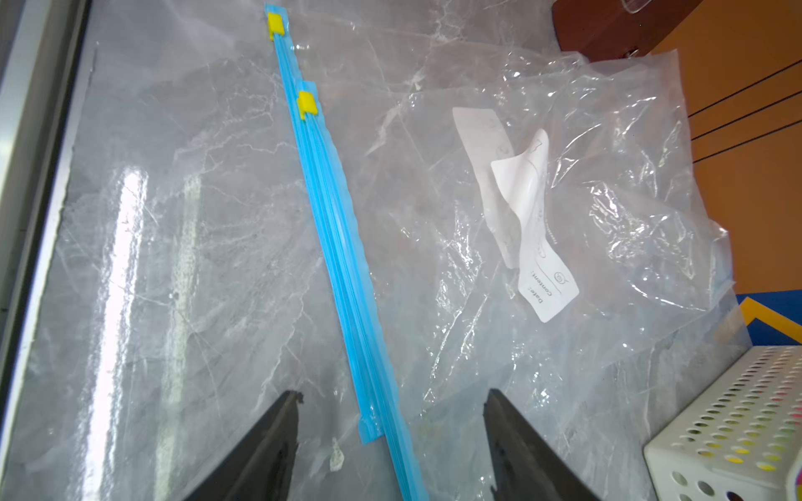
Prompt: A point further along the ray from the white label near 544,278 past the yellow slider near 306,105 lies on which side of the yellow slider near 306,105, left or right?
Response: left

Prompt: After turning the printed photo 360 degrees, which side of the yellow slider near 306,105 is the white label near 544,278 on, left or right?
Response: right

Prompt: Scanning upward from the bottom edge of the image, which of the yellow slider near 306,105 or the white label near 544,278 do you hit last?
Response: the yellow slider

Prompt: Which side of the photo, top or bottom, should a crop start from so that the white label near 544,278 disappears before the yellow slider near 306,105?
Response: bottom

